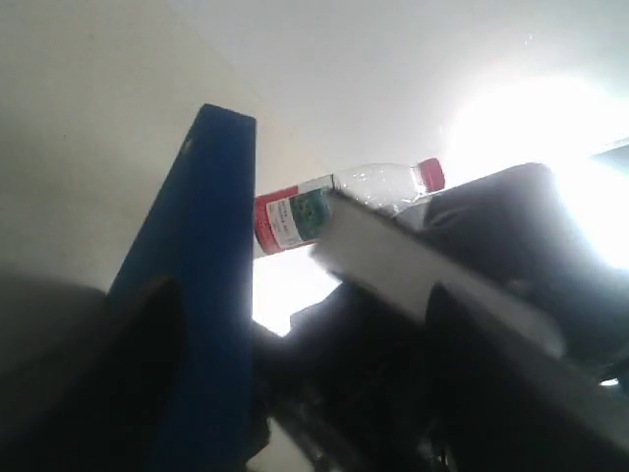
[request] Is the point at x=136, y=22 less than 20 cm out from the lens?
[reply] No
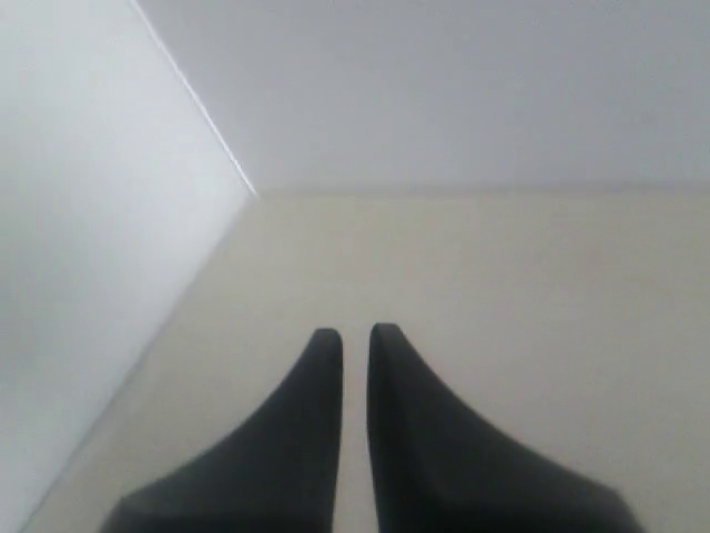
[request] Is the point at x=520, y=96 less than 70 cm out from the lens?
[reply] Yes
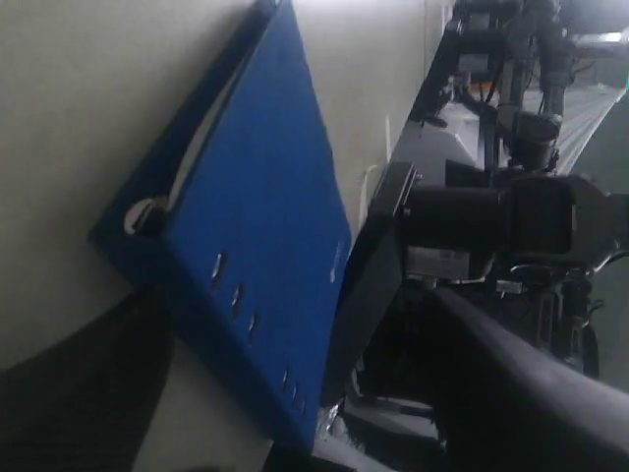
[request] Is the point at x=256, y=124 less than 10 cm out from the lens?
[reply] No
